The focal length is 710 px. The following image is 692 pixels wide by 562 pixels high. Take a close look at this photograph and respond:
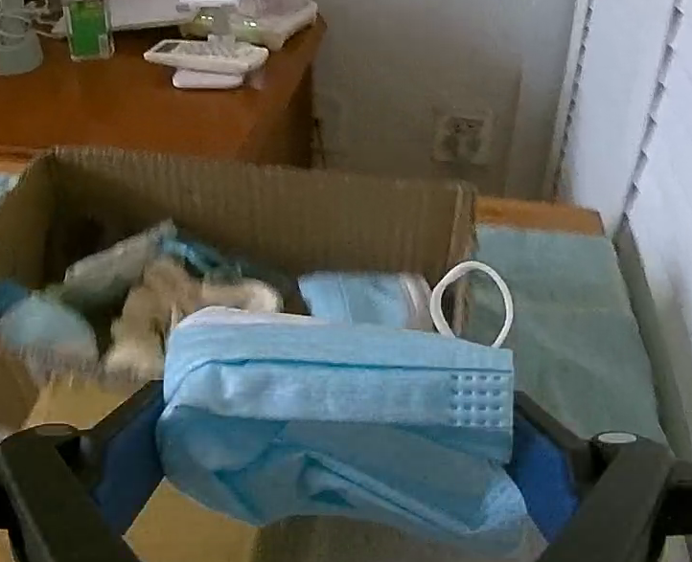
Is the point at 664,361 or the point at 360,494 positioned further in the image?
the point at 664,361

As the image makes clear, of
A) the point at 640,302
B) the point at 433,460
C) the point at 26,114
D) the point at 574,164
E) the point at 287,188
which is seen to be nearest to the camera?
the point at 433,460

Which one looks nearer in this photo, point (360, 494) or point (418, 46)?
point (360, 494)

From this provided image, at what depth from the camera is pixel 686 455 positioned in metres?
0.30

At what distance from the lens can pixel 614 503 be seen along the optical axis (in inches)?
2.96

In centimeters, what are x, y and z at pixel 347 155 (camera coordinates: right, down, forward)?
(0.2, -18.4, 104.3)

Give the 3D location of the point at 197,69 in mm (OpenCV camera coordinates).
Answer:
(-154, -218, 709)

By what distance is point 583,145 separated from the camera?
0.77 metres

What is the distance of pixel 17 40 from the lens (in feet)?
2.39

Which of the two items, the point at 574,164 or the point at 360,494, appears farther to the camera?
the point at 574,164

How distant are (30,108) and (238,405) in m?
0.67

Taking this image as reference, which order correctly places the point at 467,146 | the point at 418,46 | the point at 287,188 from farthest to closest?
the point at 467,146, the point at 418,46, the point at 287,188

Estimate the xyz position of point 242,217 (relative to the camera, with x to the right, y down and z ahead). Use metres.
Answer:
(-0.052, -0.032, 0.357)

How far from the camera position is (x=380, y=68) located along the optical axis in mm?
946

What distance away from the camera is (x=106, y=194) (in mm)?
362

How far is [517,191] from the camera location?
1.01 m

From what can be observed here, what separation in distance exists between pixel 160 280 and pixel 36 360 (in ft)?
0.28

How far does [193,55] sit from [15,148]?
21.4 cm

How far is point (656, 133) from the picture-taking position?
41.3 centimetres

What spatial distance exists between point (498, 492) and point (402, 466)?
0.65 inches

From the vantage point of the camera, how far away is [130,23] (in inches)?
30.86

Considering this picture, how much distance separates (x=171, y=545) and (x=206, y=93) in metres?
0.57

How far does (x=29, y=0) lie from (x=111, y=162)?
60.8cm
